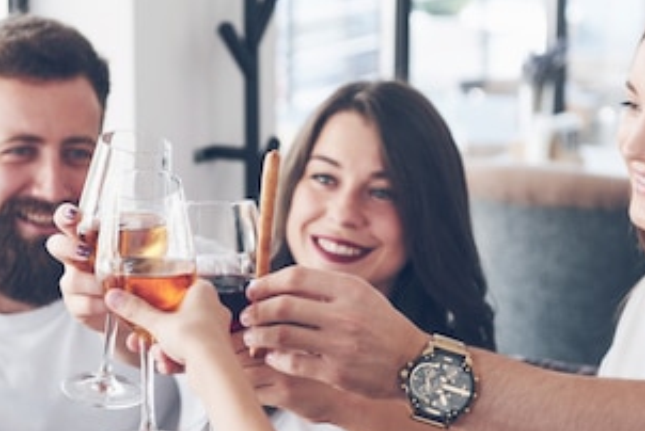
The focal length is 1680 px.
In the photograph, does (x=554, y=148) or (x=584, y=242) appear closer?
(x=584, y=242)

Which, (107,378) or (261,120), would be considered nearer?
(107,378)

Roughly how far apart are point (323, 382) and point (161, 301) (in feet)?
1.00

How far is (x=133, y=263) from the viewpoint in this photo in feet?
5.51

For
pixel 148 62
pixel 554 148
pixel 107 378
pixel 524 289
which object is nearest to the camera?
pixel 107 378

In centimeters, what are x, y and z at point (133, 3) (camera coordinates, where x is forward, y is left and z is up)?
(327, 37, 41)

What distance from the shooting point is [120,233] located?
1.69m

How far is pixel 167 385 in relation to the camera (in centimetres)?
236

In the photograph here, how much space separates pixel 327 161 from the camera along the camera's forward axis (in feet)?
8.09

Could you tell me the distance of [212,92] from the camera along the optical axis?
11.7ft

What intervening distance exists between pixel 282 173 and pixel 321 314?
89cm

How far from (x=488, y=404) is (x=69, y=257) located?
1.73ft

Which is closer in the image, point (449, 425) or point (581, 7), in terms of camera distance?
point (449, 425)

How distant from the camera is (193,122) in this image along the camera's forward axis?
351 centimetres

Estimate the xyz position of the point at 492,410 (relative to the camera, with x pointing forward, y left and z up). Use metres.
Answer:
(1.71, -0.17, -0.20)

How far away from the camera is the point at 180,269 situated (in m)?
1.67

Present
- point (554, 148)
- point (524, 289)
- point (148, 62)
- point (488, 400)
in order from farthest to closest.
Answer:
point (554, 148) > point (524, 289) > point (148, 62) > point (488, 400)

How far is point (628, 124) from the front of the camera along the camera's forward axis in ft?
7.22

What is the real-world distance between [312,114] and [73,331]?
0.49 m

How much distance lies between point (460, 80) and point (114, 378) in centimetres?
401

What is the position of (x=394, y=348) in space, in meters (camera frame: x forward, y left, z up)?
(1.72, -0.07, -0.14)

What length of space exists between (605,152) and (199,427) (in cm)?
302

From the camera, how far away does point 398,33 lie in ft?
15.9
